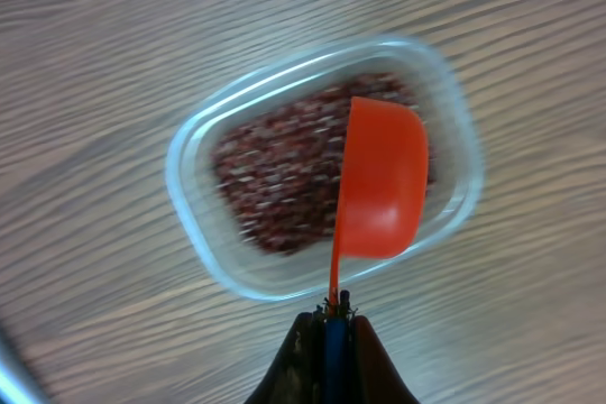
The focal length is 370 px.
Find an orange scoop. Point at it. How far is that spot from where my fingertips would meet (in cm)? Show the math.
Where the fingertips would meet: at (342, 334), depth ≈ 9.5 cm
Orange scoop: at (383, 189), depth ≈ 11.8 cm
Ahead = object depth − fingertip depth = 11.8 − 9.5 = 2.3 cm
Right of the fingertips ≈ 1.3 cm
Down from the fingertips ≈ -3.8 cm
Distance = √(ahead² + right² + down²) = √(2.3² + 1.3² + (-3.8)²) = 4.6 cm
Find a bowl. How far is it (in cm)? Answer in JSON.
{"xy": [268, 276], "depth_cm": 21.2}
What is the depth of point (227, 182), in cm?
22.1
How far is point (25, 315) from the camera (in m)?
0.264
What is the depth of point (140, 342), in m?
0.275
